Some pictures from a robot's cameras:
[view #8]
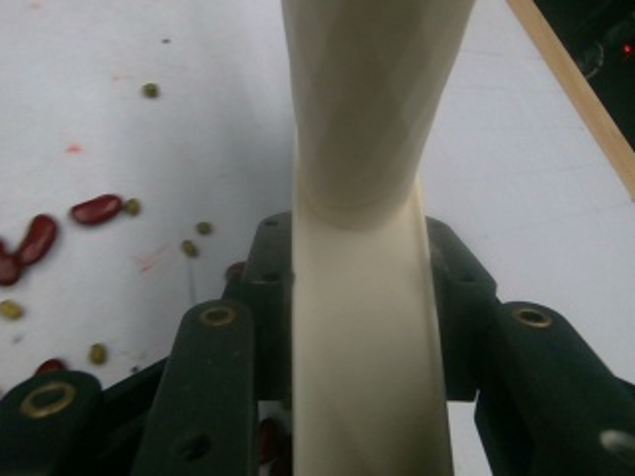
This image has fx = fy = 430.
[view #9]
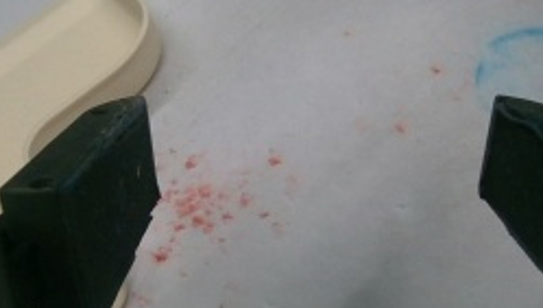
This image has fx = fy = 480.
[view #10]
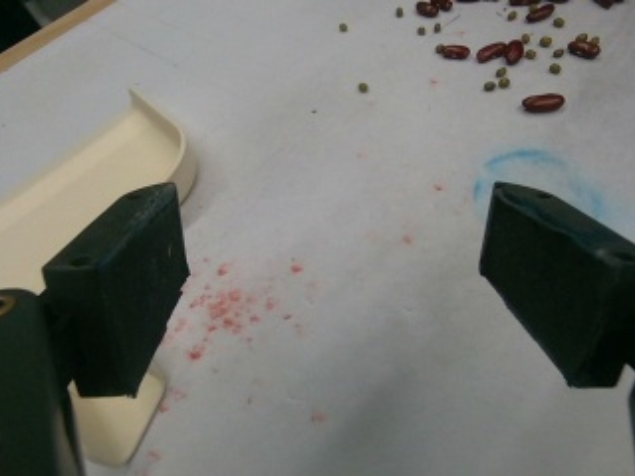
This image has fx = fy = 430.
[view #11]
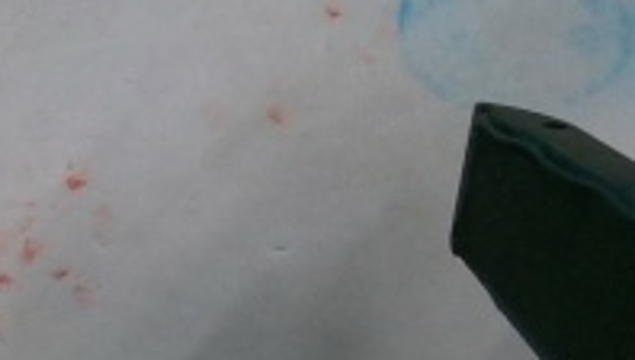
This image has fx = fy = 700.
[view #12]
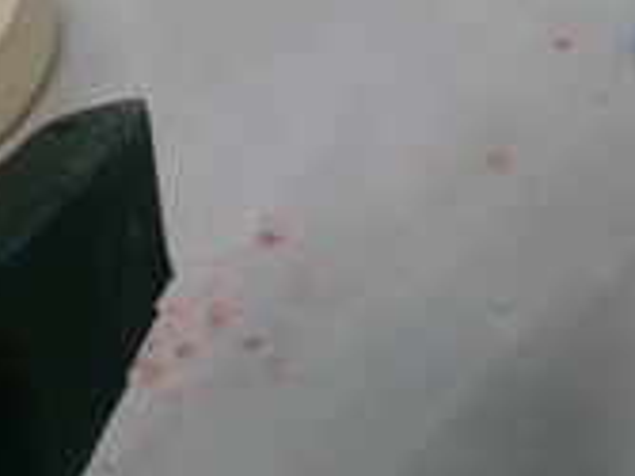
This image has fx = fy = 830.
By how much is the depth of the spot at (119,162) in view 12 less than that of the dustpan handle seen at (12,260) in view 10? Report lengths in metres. 0.113
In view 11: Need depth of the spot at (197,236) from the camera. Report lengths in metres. 0.139
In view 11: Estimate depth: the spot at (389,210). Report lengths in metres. 0.139
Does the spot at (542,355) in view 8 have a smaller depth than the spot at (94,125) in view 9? Yep
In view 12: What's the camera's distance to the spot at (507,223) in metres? 0.146
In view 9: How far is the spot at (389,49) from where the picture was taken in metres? 0.186
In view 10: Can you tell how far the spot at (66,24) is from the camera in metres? 0.410
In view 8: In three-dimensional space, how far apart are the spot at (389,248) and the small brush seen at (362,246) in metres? 0.006
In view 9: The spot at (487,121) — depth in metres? 0.157
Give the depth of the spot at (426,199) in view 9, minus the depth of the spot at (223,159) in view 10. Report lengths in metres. -0.076
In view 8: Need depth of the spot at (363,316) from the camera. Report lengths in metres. 0.080
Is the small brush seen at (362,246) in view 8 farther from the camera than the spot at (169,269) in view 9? Nope
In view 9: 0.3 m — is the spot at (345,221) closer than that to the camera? Yep
